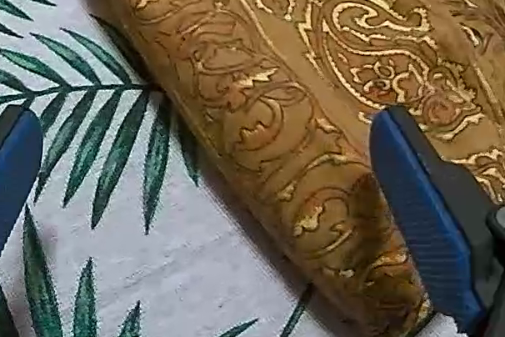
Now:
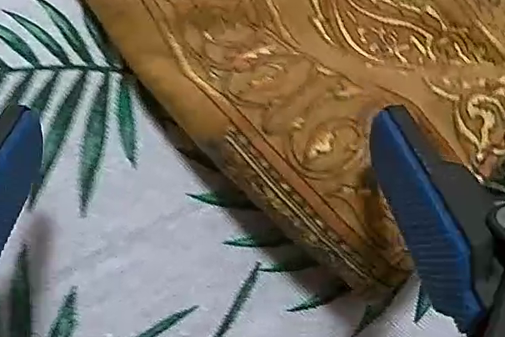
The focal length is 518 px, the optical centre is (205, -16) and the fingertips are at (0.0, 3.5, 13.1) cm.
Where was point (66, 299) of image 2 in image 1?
[130, 313]
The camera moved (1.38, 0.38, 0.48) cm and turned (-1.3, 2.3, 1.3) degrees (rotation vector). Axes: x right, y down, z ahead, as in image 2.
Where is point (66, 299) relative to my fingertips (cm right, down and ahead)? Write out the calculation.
In image 1: (130, 313)
Lens distortion: too large to triangulate
Depth by eye ≈ 11.7 cm
Right of the camera ≈ -3.7 cm
Down from the camera ≈ 8.5 cm
From the fingertips = (right, down, depth) − fingertips = (-3.7, 8.5, 11.7) − (0.0, 3.5, 13.1) = (-3.7, 5.0, -1.4) cm
Between the fingers? no
